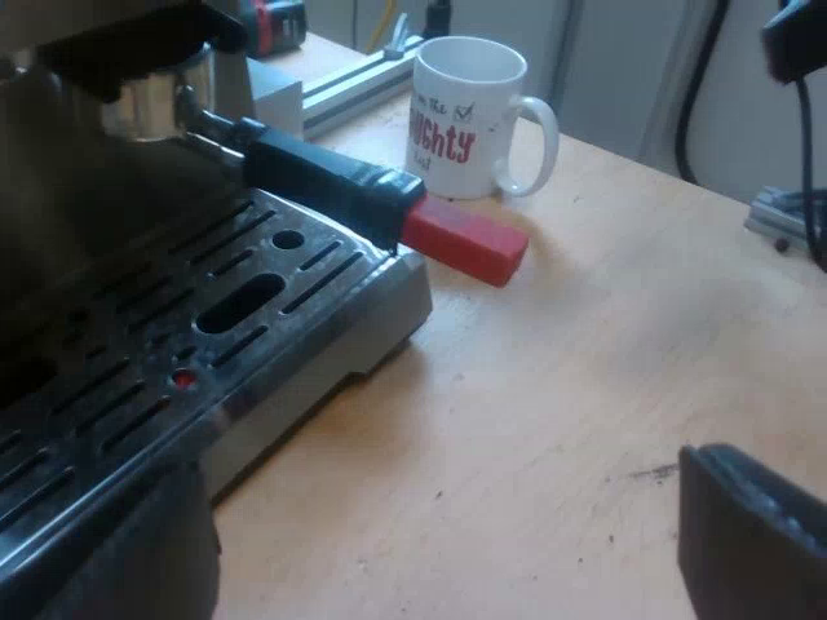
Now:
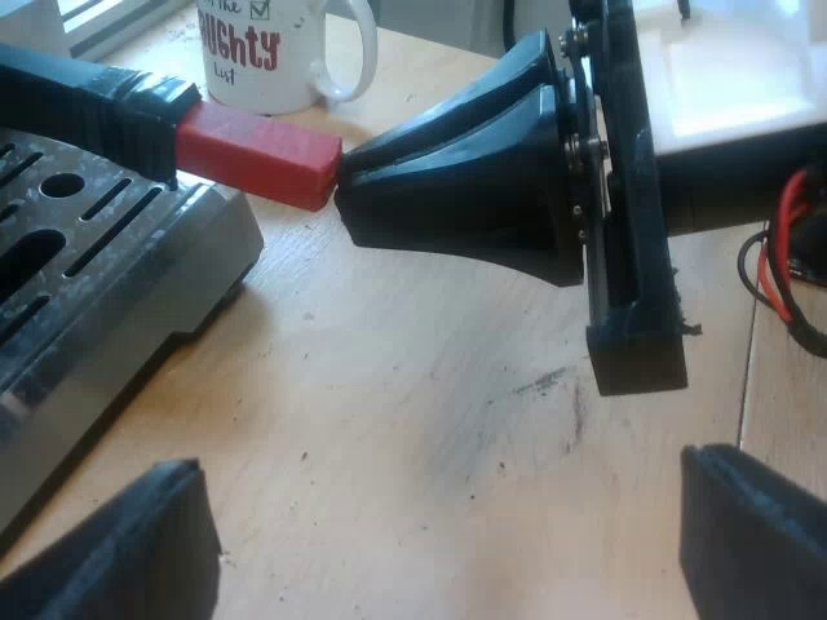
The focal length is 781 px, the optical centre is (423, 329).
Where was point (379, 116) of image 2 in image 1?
[545, 213]
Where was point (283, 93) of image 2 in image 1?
[468, 183]
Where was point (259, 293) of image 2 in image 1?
[421, 350]
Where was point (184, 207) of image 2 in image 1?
[377, 271]
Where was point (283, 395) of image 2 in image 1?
[429, 440]
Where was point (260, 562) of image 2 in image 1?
[391, 574]
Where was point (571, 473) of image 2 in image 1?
[674, 559]
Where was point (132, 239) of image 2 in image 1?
[335, 291]
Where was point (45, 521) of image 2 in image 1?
[231, 504]
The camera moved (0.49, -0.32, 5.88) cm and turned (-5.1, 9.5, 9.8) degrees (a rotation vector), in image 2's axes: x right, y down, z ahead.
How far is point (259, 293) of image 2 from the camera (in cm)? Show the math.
Same point in image 1: (421, 350)
Lens distortion: small
With the camera's turn undone = (421, 350) rotated by (5.1, -9.5, -9.8) degrees = (288, 292)
Parallax in x = 288 - 259 = 29 px
Pixels from centre = 288 - 423 = -135 px
Depth = (focal length · move right - pixels from centre · move ahead) / parallax = (781 · 0.49 - (-135) · 5.88) / 29 = (382.69 - (-793.8)) / 29 = 1176.49 / 29 = 40.6 cm
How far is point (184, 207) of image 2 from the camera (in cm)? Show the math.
Same point in image 1: (377, 271)
Lens distortion: small
With the camera's turn undone = (377, 271) rotated by (5.1, -9.5, -9.8) degrees = (228, 219)
Parallax in x = 228 - 184 = 44 px
Pixels from centre = 228 - 423 = -195 px
Depth = (focal length · move right - pixels from centre · move ahead) / parallax = (781 · 0.49 - (-195) · 5.88) / 44 = (382.69 - (-1146.6)) / 44 = 1529.29 / 44 = 34.8 cm
